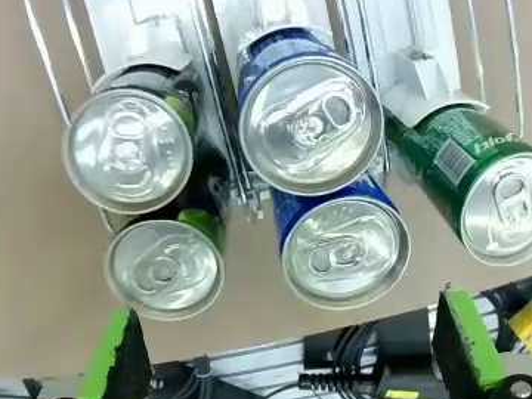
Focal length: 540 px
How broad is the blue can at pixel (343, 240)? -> 5.0 cm
